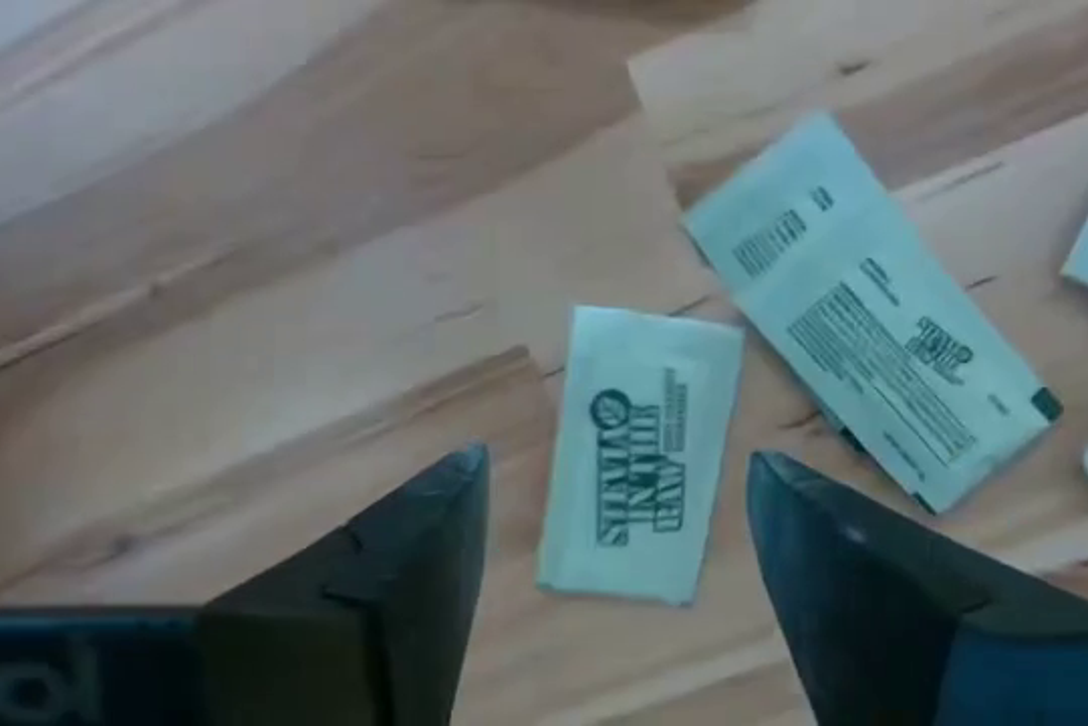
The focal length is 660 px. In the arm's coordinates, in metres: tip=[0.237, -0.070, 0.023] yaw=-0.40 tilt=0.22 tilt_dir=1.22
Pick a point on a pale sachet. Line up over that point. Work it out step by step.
Pale sachet: at (651, 374)
Where the gripper would land: (618, 442)
Gap right in the picture ≈ 0.007 m
Gap up in the picture ≈ 0.015 m
Picture right, in the arm's axes = (cos(yaw), sin(yaw)) = (cos(-0.40), sin(-0.40)) = (0.921, -0.389)
Picture up, in the arm's axes = (-sin(yaw), cos(yaw)) = (0.389, 0.921)
Move = gap right · picture right + gap up · picture up = 0.007 · (0.921, -0.389) + 0.015 · (0.389, 0.921) = (0.012, 0.011) m
Target = tip + move = (0.237, -0.070) + (0.012, 0.011) = (0.249, -0.059) m
Distance to move = √(0.012² + 0.011²) = 0.016 m
Lined up before the move (within 0.02 m)? 0.016 < 0.02, so yes
